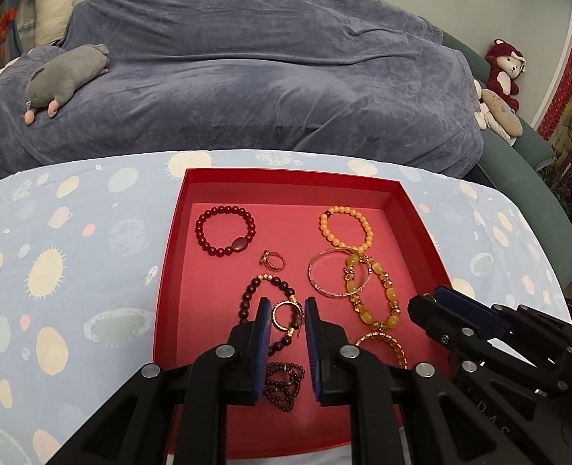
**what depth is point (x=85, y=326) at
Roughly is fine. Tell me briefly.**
Somewhere near 0.15 m.

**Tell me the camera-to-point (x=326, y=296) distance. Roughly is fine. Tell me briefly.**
Approximately 0.22 m.

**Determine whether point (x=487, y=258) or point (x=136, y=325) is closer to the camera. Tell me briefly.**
Point (x=136, y=325) is the nearer one.

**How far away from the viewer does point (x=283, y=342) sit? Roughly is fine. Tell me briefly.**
Point (x=283, y=342) sits about 0.18 m away.

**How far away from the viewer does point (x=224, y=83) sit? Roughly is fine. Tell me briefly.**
It's 0.63 m away.

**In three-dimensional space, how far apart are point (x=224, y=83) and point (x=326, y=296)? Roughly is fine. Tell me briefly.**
roughly 0.69 m

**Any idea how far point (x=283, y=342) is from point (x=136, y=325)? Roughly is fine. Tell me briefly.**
I'd say 0.12 m.

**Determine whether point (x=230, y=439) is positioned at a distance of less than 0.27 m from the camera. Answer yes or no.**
Yes

